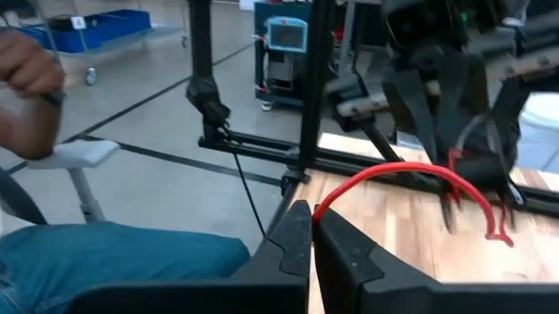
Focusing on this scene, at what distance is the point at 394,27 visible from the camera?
234 mm

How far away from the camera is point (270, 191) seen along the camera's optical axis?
5.921ft

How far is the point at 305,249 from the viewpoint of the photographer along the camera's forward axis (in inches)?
2.75

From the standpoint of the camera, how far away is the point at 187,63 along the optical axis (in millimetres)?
3888

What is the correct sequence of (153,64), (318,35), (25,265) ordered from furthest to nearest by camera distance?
(153,64) > (25,265) > (318,35)

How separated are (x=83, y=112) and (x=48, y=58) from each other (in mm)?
2564

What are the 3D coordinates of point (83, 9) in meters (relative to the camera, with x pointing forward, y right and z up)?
(3.998, -2.533, 1.895)

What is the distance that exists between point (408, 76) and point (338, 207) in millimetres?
406

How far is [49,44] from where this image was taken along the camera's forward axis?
9.658 feet

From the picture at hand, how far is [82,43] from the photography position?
121.02 inches

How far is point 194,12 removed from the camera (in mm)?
595

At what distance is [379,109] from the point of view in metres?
0.28

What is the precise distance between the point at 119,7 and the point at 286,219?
5.50 m

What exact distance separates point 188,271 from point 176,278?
2.5 cm

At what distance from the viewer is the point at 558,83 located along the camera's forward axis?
0.737 feet

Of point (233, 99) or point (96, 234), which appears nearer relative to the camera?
point (96, 234)

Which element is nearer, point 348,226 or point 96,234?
point 348,226

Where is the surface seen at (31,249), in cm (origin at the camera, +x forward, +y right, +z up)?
(63.1, -51.1, -19.0)

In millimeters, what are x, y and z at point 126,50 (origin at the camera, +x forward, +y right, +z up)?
(4301, -2121, 1474)

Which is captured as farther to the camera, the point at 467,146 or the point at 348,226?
the point at 467,146

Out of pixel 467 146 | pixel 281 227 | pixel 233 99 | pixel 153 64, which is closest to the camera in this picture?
pixel 281 227

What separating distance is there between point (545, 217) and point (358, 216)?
1.241 feet

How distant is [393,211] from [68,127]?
2619 mm
